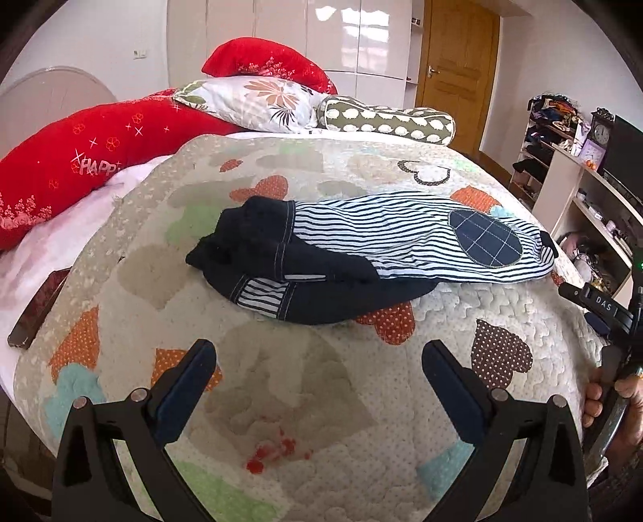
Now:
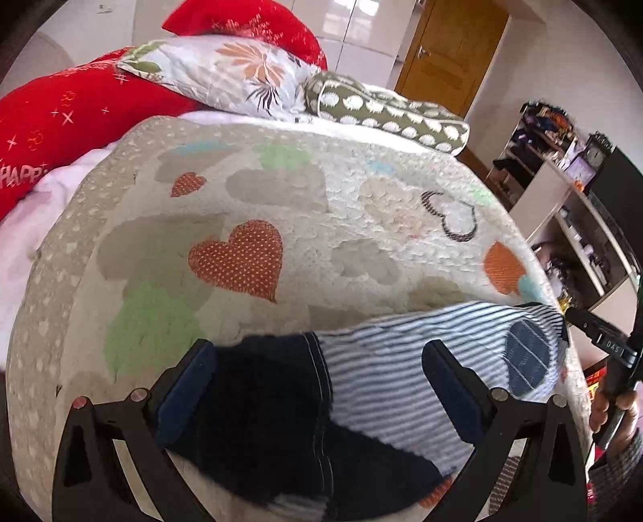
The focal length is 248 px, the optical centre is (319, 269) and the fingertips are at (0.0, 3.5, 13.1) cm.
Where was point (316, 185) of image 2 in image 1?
[316, 160]
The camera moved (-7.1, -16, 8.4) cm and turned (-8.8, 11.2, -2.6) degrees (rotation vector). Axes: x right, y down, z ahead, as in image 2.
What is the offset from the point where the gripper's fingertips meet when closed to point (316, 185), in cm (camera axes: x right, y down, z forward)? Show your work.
In image 1: (316, 160)
Lens distortion: too large to triangulate
Estimated depth ≈ 29.8 cm
Right of the camera ≈ -0.4 cm
Down from the camera ≈ -10.6 cm
Offset = (right, down, depth) - fingertips = (-0.4, -10.6, 29.8) - (0.0, 3.5, 13.1) = (-0.4, -14.1, 16.7) cm
Between the fingers? no
